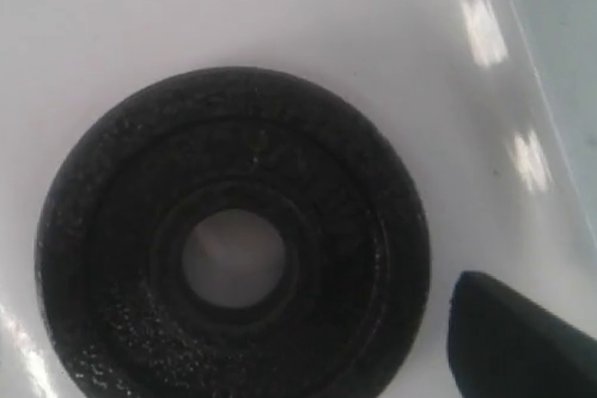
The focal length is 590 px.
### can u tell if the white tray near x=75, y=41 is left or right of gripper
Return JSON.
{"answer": "left"}

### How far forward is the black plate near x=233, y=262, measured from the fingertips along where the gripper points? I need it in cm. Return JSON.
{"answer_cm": 3.0}

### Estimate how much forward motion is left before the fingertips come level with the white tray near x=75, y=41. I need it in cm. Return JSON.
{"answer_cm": 6.1}

